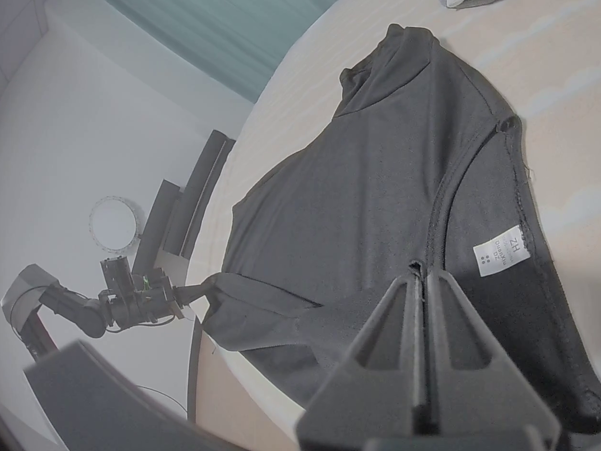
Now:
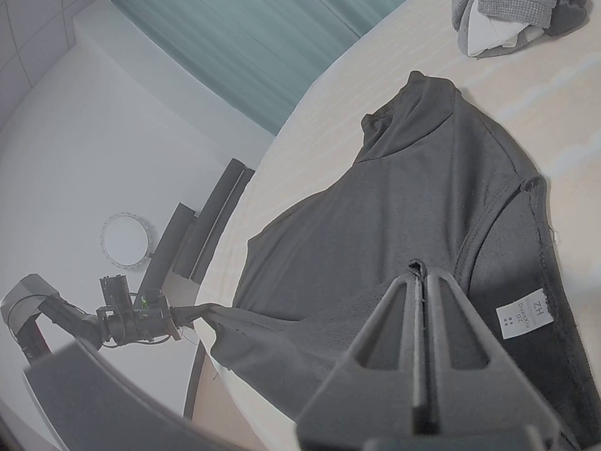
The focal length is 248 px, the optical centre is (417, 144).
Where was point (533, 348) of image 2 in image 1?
[510, 285]
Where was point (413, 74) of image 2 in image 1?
[392, 27]
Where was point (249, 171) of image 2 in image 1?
[231, 141]
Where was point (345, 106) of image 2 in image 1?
[325, 65]
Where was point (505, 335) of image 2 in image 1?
[483, 273]
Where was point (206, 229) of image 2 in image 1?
[192, 204]
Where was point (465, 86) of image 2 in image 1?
[443, 35]
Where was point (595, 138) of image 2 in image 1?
[572, 81]
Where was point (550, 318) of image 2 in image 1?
[526, 254]
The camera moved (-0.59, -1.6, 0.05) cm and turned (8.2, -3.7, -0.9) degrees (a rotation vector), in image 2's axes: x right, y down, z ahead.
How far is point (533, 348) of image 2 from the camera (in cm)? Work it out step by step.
Same point in image 1: (510, 285)
Lens distortion: too large to triangulate
Estimated depth ≈ 9.8 cm
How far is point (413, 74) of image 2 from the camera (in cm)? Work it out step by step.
Same point in image 1: (392, 27)
Lens distortion: too large to triangulate
Estimated depth ≈ 36.5 cm
